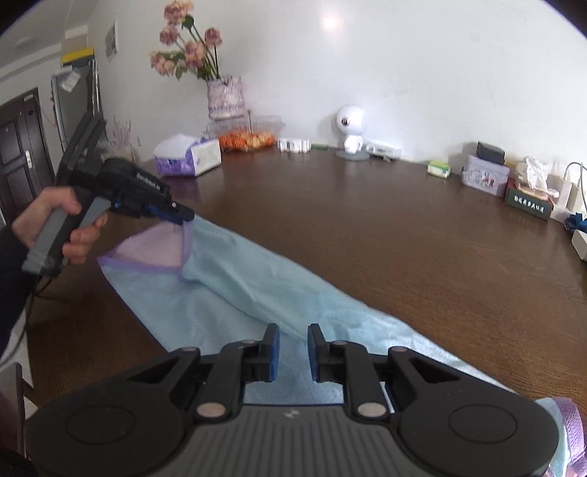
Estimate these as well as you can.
**Which sits in front relative to the camera, point (314, 137) or point (274, 270)?**
point (274, 270)

**How far from the camera would you say point (421, 221) is in centimetres? Roughly is fine. Write numbers in words.**
thirty-four centimetres

**How far does point (478, 239) lie from the point of view of this shot in centimetres? Roughly is fine. Write numbers in words.**
thirty centimetres

**What distance separates point (421, 221) from point (274, 270) in centimetres? Roughly is fine. Write numbers in words.**
twenty-two centimetres

**Is point (252, 188) at a shallower depth than point (498, 395)?**
no

**What's the length of the vector from point (252, 188) to point (314, 137) in centimetres? Roughly is fine. Write numbers in words.**
forty centimetres

